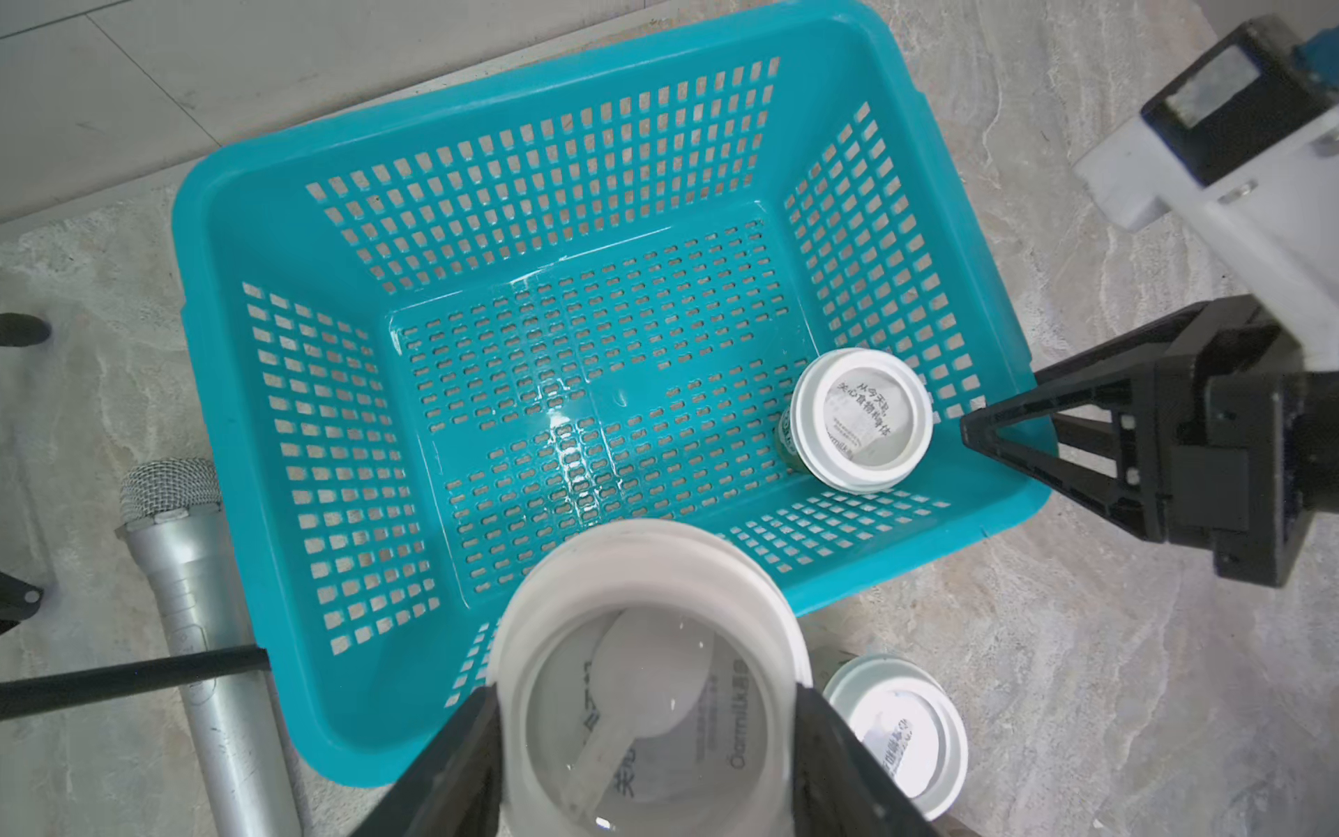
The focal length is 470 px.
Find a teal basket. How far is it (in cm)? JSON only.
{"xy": [523, 283], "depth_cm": 31.2}
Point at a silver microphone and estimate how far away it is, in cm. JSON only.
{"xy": [174, 533], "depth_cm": 24.1}
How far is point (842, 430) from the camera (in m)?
0.246
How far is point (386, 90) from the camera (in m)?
0.338
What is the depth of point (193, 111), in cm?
30.3
